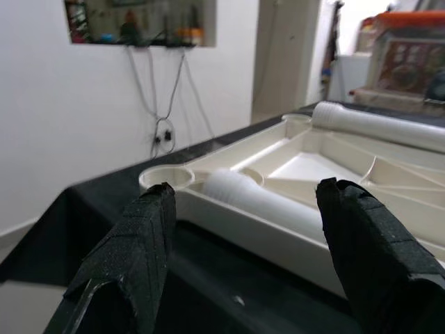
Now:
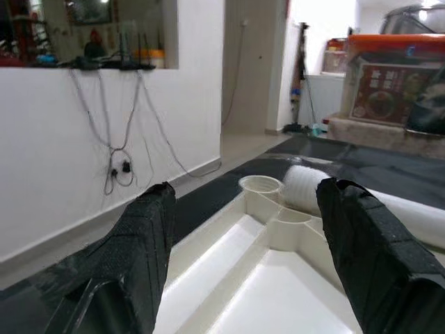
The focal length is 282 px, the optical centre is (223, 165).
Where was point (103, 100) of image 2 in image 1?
[152, 74]
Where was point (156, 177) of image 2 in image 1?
hidden
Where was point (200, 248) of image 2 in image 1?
[258, 147]
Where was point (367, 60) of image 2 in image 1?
[393, 37]
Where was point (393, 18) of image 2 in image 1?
out of view
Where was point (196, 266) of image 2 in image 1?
[257, 154]
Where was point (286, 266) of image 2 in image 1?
[312, 158]
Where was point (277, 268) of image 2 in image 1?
[307, 158]
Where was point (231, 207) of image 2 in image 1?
[276, 130]
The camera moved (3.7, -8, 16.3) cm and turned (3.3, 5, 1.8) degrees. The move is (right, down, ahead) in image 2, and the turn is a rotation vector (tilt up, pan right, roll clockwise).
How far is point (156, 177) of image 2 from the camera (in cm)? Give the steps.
In image 1: hidden, so can't triangulate
Estimated depth ≈ 168.7 cm
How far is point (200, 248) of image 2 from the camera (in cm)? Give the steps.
In image 1: (258, 147)
Lens distortion: small
With the camera's turn undone = (258, 147) rotated by (-3.3, -5, -1.8) degrees = (233, 163)
Shift in y = 163 - 248 = -85 px
Pixels from centre = 163 - 165 = -2 px
Depth = (focal length · move down - pixels from centre · move ahead) / shift = (282 · (-8) - (-2) · 16.3) / (-85) = (-2256 - (-32.6)) / (-85) = -2223.4 / (-85) = 26.2 cm
